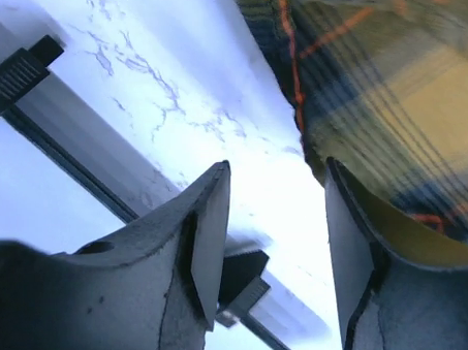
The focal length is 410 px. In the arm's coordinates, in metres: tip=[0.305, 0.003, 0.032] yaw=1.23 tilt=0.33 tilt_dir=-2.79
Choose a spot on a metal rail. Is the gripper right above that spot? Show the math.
Metal rail: pixel (58, 117)
Spot straight below the gripper: (289, 127)
Error right in the picture ~ -0.104 m
Error up in the picture ~ -0.003 m
Picture right, in the arm's axes = (cos(yaw), sin(yaw)) = (cos(1.23), sin(1.23)) = (0.334, 0.942)
Picture up, in the arm's axes = (-sin(yaw), cos(yaw)) = (-0.942, 0.334)
Move = error right * picture right + error up * picture up = -0.104 * (0.334, 0.942) + (-0.003) * (-0.942, 0.334) = (-0.032, -0.099) m
Goal = tip + move = (0.305, 0.003) + (-0.032, -0.099) = (0.273, -0.096) m
Distance to move = sqrt((-0.032)**2 + (-0.099)**2) = 0.104 m
Lined up (within 0.02 m)? 0.104 >= 0.02, so no
